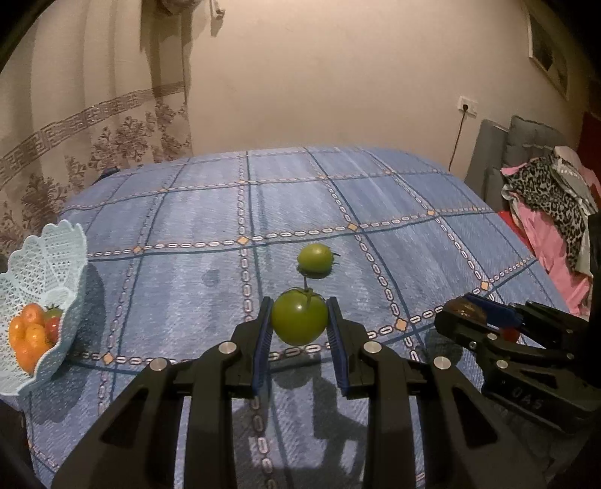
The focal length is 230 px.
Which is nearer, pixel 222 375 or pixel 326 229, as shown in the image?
pixel 222 375

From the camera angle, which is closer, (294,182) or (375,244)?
(375,244)

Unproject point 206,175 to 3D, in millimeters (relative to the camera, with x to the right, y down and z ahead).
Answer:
(-153, -119, 350)

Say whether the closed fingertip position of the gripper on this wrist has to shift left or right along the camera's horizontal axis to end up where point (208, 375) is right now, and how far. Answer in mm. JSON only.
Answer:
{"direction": "left", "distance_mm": 29}

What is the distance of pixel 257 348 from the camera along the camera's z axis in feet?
0.27

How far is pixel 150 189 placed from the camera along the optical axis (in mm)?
310

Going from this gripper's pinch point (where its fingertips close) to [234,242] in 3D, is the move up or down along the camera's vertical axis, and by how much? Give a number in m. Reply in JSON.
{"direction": "up", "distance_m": 0.040}

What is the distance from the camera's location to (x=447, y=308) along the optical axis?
134mm

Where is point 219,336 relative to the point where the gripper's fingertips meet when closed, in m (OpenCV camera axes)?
(-0.061, 0.035, 0.032)

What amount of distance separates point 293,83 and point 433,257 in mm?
977

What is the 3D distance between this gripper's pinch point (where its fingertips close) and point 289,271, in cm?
8.7

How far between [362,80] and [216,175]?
94.0cm

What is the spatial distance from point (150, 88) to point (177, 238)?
848mm

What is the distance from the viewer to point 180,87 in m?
0.72

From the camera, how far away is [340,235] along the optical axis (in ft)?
0.83

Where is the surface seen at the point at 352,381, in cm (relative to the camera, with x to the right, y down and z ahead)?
(1.8, 4.4, 6.6)

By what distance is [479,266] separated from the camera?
0.22 meters

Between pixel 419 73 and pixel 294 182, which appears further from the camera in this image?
pixel 419 73

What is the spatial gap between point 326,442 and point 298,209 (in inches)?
9.75

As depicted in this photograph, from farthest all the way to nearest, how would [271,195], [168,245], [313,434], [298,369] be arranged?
[271,195]
[168,245]
[298,369]
[313,434]

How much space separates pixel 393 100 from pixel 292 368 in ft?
4.03

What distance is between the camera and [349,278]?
0.21 meters

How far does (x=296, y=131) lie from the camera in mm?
1006

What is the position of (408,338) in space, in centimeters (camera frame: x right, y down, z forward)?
(9.1, 7.6, 16.6)

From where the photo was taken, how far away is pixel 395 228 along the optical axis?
26.8cm

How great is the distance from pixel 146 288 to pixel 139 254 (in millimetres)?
54

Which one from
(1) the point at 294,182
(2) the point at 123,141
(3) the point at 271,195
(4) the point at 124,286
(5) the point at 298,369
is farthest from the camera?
(2) the point at 123,141
